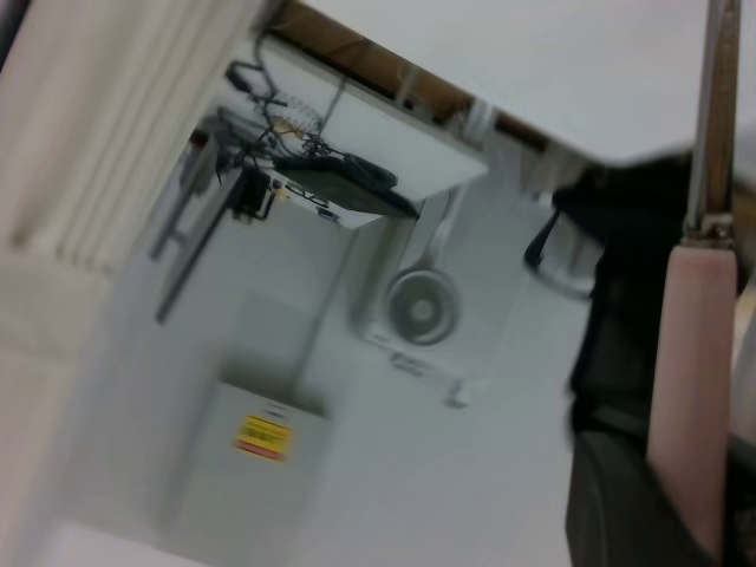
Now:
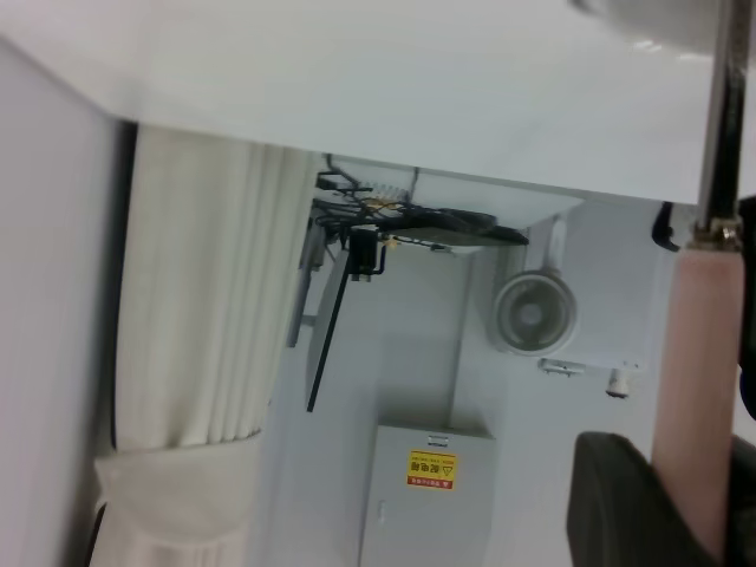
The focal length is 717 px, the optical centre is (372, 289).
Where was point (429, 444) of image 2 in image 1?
[267, 412]
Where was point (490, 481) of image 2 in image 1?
[316, 461]
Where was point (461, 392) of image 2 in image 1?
[310, 369]
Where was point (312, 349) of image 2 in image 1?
[177, 264]
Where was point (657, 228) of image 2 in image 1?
[530, 251]
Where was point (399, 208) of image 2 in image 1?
[306, 141]
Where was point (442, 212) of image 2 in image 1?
[347, 157]
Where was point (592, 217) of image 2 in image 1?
[475, 231]
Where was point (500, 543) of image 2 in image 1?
[309, 525]
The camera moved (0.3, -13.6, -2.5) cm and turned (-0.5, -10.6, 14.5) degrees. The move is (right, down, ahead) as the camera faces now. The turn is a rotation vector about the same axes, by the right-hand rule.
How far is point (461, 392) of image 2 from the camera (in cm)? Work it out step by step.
Same point in image 1: (310, 369)
Lens distortion: small
With the camera's turn undone = (310, 369) rotated by (0.5, 10.6, -14.5) degrees = (463, 359)
Shift in y = 359 - 392 = -33 px
Pixels from centre = 359 - 289 = 70 px
Depth = (focal length · move down - pixels from centre · move ahead) / shift = (717 · (-13.6) - 70 · (-2.5)) / (-33) = (-9751.2 - (-175)) / (-33) = -9576.2 / (-33) = 290.2 cm
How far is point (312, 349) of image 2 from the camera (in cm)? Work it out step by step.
Same point in image 1: (177, 264)
Lens distortion: small
With the camera's turn undone = (177, 264) rotated by (0.5, 10.6, -14.5) degrees = (312, 290)
Shift in y = 290 - 349 = -59 px
Pixels from centre = 290 - 289 = 1 px
Depth = (focal length · move down - pixels from centre · move ahead) / shift = (717 · (-13.6) - 1 · (-2.5)) / (-59) = (-9751.2 - (-2.5)) / (-59) = -9748.7 / (-59) = 165.2 cm
